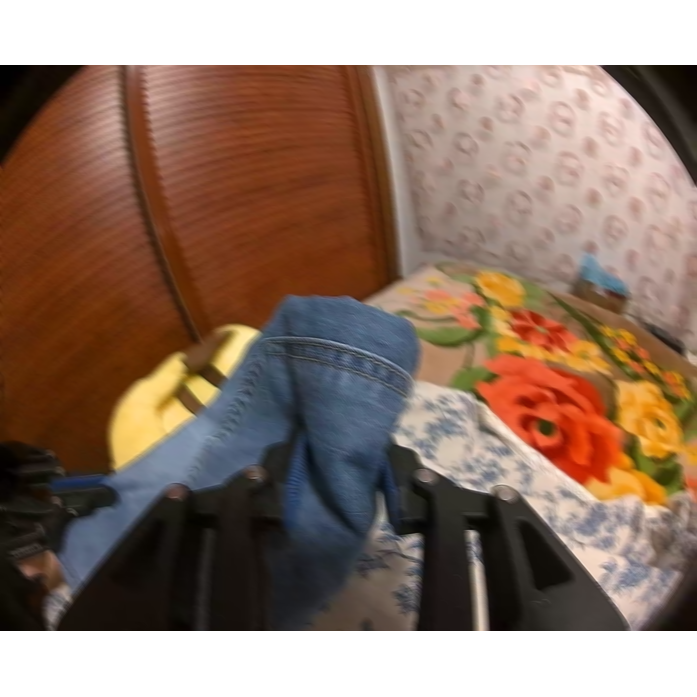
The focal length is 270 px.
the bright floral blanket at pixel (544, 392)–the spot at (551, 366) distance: 110 millimeters.
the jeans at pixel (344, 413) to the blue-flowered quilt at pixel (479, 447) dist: 437 millimeters.
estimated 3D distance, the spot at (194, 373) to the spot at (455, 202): 1777 millimeters.
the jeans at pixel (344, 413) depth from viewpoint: 92 millimeters.
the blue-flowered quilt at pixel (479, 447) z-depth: 418 millimeters.
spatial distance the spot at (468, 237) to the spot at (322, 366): 1856 millimeters.
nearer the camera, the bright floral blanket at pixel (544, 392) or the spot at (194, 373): The spot at (194, 373).
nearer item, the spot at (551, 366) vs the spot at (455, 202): The spot at (551, 366).
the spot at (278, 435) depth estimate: 128 millimeters.
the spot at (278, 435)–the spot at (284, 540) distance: 54 millimeters.
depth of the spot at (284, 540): 88 millimeters.
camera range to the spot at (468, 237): 1539 millimeters.
